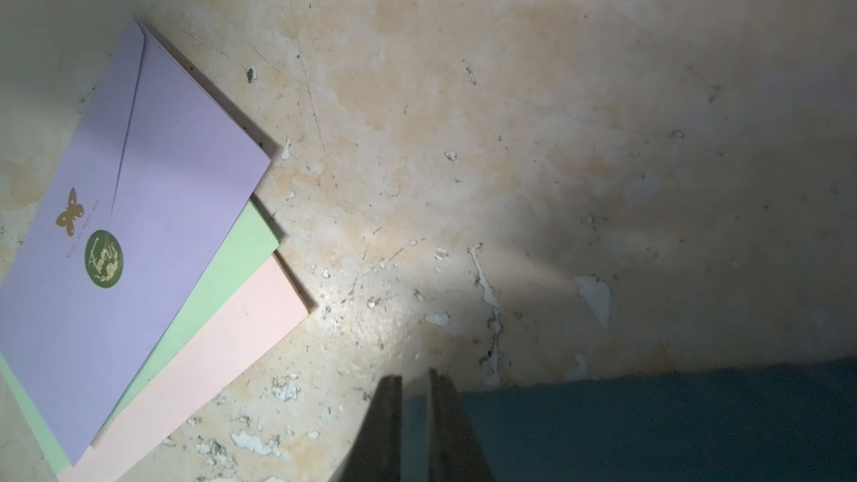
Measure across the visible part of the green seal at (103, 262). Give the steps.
Real size ≈ 3.1 cm
Edges: (103, 230), (103, 287)
Size in the image = 287 − 230 = 57 px
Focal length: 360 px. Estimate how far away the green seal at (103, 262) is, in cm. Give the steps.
Depth = focal length × real size / size in the image = 360 × 3.1 / 57 = 19.6 cm
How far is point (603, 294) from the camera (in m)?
0.137
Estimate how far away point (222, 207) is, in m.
0.179
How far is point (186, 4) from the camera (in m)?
0.179
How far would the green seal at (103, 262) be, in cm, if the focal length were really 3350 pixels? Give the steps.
Depth = focal length × real size / size in the image = 3350 × 3.1 / 57 = 182.2 cm
